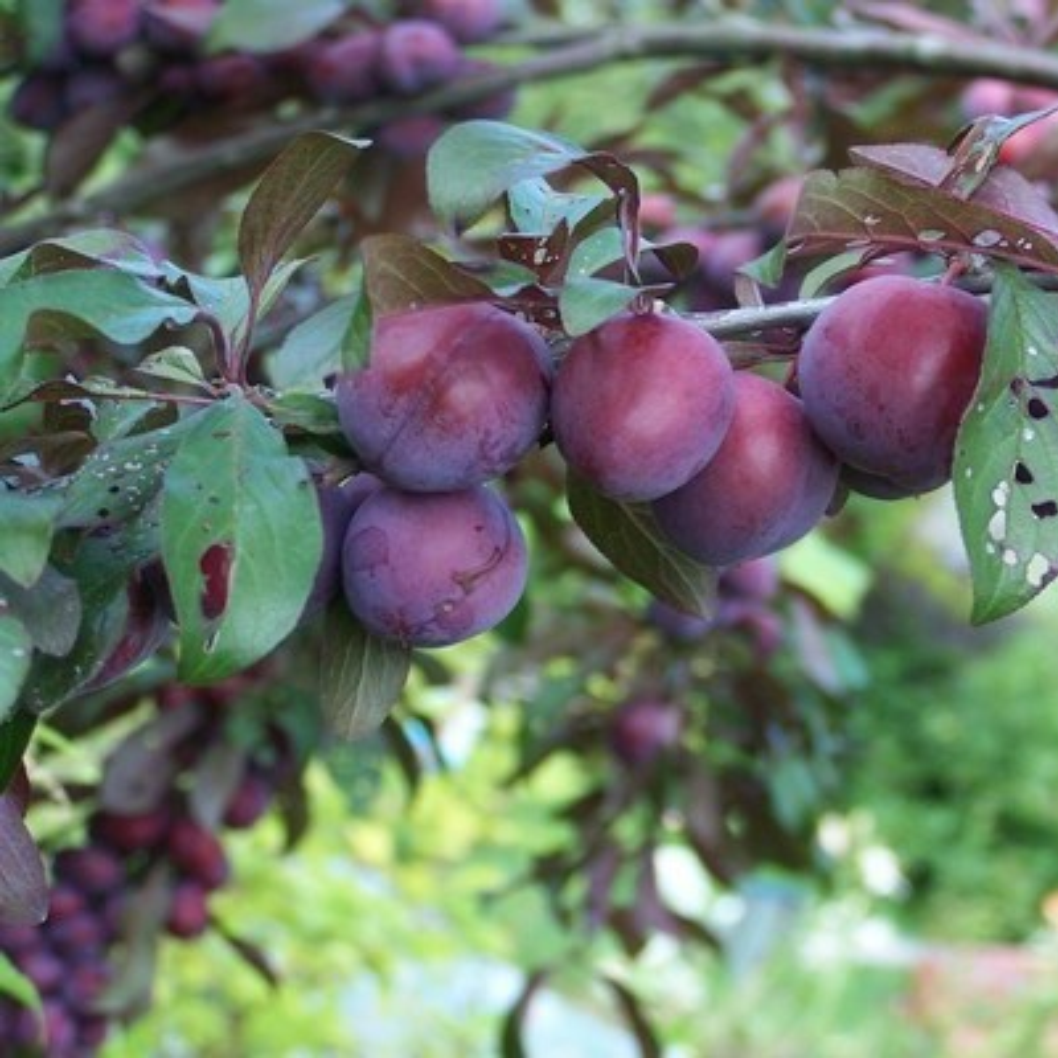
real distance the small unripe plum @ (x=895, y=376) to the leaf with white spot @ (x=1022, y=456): 1.0 inches
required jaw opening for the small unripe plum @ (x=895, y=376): 1.4 inches
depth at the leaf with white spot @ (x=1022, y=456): 19.7 inches
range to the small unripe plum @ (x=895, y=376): 19.9 inches
